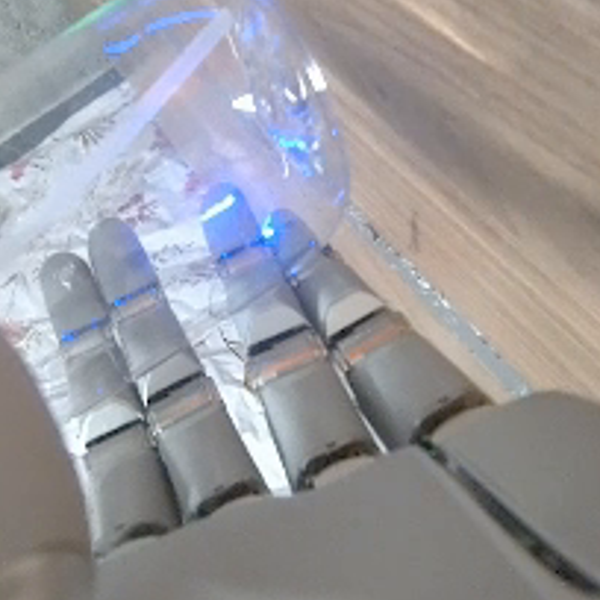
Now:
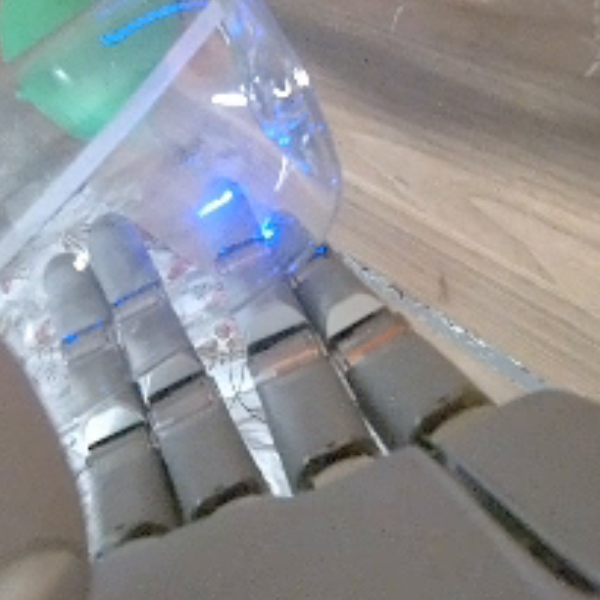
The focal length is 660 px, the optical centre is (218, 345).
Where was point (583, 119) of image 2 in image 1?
[566, 14]
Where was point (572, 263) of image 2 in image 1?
[539, 213]
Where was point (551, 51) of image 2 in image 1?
out of view
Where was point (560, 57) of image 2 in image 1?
out of view
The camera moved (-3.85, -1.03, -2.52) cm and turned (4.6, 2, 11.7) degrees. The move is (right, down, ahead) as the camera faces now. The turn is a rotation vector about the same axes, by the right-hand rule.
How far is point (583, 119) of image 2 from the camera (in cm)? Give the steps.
Match in image 1: (566, 14)
Lens distortion: small, but non-square pixels can throw off triangulation
Depth by eye ≈ 16.3 cm
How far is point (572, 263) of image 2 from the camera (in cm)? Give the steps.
Match in image 1: (539, 213)
Lens distortion: small, but non-square pixels can throw off triangulation
Depth by eye ≈ 20.7 cm
